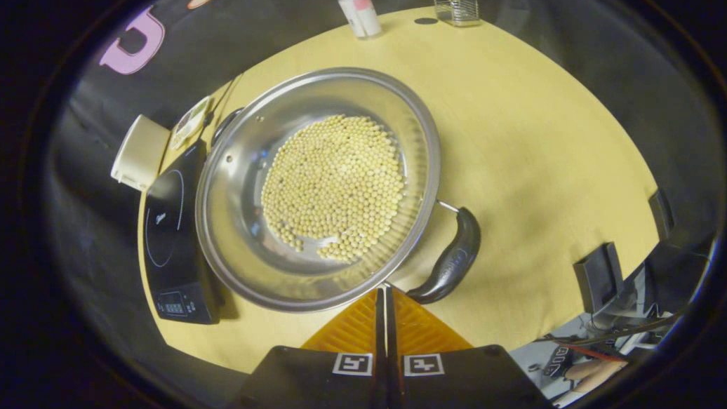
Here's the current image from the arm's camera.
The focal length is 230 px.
Q1. Of the two, point x=493, y=42 and point x=464, y=152, which one is farther back?
A1. point x=493, y=42

Q2. I need to know: is point x=234, y=109 over 0.87 m from the camera? Yes or no?
A2. No.

Q3. Find the depth of point x=339, y=327. Give it in metres. Just the number.
A3. 0.096

Q4. Next: point x=347, y=337 or point x=358, y=118, which is closer to the camera?
A4. point x=347, y=337

